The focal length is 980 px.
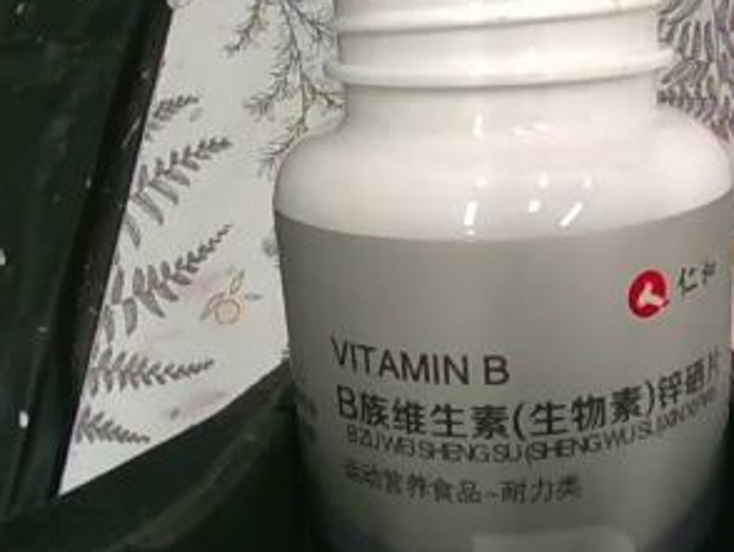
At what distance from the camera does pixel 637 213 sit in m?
0.086

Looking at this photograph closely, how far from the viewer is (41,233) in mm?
327

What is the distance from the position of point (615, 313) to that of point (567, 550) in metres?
0.025

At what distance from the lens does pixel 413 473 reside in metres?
0.095

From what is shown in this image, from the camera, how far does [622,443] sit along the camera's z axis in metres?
0.092

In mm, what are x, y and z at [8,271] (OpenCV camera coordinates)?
(-109, -2, 325)

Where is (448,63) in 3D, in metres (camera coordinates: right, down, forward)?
(0.007, -0.019, 0.087)

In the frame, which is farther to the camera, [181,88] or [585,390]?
[181,88]

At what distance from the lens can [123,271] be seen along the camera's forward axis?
1.038 ft

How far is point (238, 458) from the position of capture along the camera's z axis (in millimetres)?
101

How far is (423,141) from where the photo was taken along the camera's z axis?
0.293 feet

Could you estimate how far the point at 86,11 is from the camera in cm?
34.9

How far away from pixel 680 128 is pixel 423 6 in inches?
1.12

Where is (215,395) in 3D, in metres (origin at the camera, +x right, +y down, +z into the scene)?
(-0.043, 0.035, 0.302)

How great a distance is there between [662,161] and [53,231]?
269mm

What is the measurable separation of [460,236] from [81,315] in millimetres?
250

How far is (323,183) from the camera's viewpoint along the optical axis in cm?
9.4

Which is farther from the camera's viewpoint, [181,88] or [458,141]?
[181,88]

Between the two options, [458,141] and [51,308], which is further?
[51,308]

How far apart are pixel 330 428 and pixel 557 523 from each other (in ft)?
0.081

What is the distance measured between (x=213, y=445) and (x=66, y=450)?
0.215m
